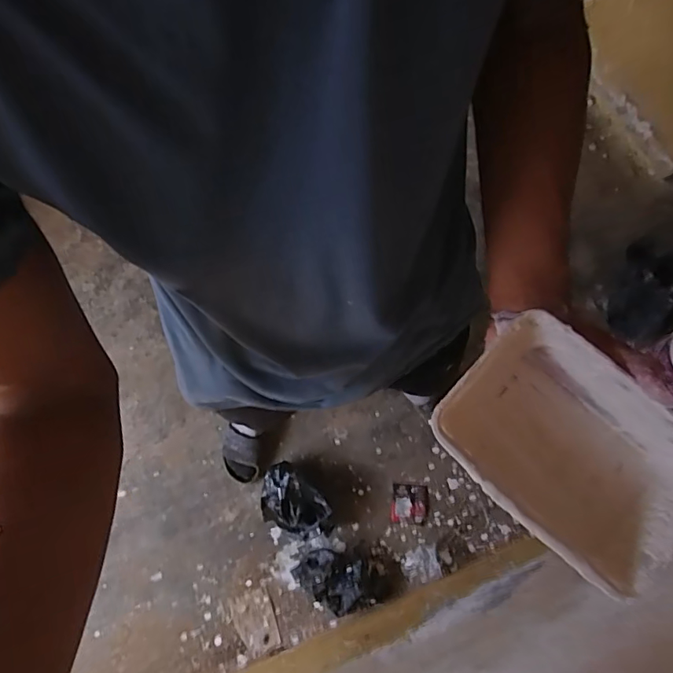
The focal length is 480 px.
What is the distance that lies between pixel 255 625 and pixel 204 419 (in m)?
0.499

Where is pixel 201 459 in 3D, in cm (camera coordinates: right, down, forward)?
(-34.6, 31.6, 123.8)

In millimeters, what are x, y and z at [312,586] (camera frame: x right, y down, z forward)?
(-53, 551, 1065)

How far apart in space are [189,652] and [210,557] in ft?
0.661

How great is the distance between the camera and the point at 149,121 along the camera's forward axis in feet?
0.707

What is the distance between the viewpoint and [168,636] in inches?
43.62

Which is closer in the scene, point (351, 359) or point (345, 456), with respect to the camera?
point (351, 359)

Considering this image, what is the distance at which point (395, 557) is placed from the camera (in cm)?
114.9

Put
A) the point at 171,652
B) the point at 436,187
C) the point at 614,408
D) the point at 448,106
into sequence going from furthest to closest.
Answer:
1. the point at 171,652
2. the point at 614,408
3. the point at 436,187
4. the point at 448,106

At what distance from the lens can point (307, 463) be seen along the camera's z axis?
1.233 meters

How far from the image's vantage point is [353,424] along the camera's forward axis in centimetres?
126.3

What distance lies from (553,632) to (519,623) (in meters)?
0.087

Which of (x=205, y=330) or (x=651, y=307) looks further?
(x=651, y=307)

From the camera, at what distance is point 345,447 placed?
1.246 metres

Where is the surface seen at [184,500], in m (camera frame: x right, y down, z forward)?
(-0.380, 0.410, 1.205)

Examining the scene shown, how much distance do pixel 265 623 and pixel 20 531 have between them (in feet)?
3.267

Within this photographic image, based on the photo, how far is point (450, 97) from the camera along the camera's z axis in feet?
0.862

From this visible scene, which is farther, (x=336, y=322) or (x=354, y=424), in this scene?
(x=354, y=424)

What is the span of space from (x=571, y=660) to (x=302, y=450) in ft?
2.672

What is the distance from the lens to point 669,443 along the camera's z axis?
341 mm

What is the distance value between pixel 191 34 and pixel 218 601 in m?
1.213

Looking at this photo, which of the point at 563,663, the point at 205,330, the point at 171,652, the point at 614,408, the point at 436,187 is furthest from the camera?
the point at 171,652

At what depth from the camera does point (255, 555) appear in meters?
1.159
